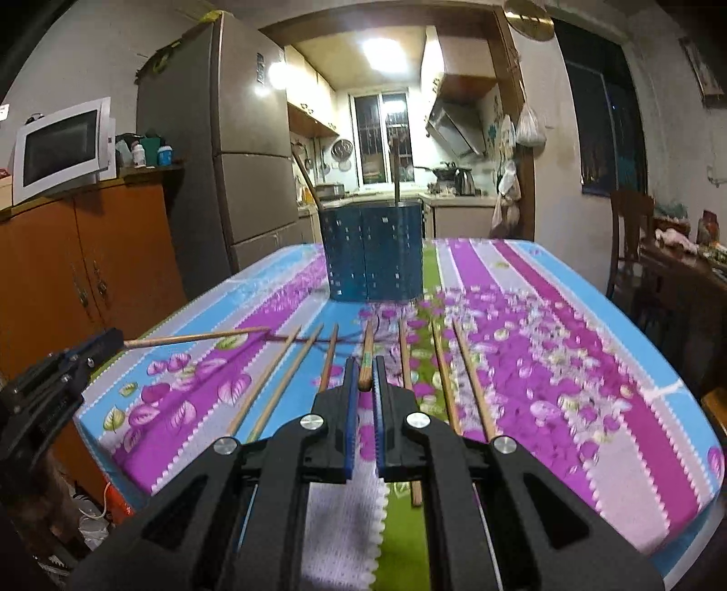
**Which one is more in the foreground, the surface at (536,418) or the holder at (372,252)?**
the surface at (536,418)

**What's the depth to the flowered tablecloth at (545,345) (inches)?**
approx. 10.4 inches

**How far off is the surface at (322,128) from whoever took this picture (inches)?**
approx. 104.8 inches

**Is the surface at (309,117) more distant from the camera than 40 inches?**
yep

